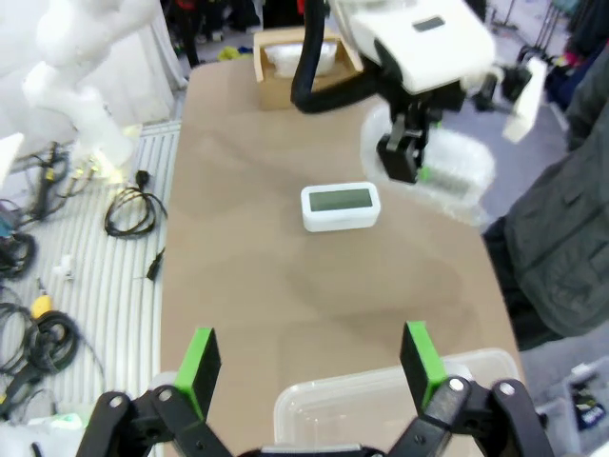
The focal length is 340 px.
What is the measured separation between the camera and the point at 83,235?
79.3 cm

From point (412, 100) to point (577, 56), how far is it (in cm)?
329.5

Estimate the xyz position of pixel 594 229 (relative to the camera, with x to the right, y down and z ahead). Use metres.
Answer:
(0.494, -0.010, 0.443)

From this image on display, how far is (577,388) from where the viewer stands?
1.12 m

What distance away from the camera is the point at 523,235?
0.62 meters

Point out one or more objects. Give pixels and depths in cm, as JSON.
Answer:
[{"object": "cardboard box", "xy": [272, 91], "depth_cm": 74.7}]

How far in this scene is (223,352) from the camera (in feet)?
1.69

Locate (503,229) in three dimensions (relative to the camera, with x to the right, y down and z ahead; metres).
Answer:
(0.466, -0.014, 0.720)

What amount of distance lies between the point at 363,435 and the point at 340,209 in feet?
1.20

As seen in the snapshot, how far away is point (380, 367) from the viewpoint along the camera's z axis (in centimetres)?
49.8

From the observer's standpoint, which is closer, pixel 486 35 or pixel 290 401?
pixel 486 35

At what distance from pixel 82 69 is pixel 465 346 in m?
0.98

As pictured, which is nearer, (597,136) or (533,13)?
(597,136)

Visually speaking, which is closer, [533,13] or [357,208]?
[357,208]

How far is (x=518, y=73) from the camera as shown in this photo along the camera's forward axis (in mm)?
197

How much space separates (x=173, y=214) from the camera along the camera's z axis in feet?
2.13

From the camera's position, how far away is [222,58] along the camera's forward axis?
80.11 inches

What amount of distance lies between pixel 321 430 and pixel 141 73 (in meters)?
2.00
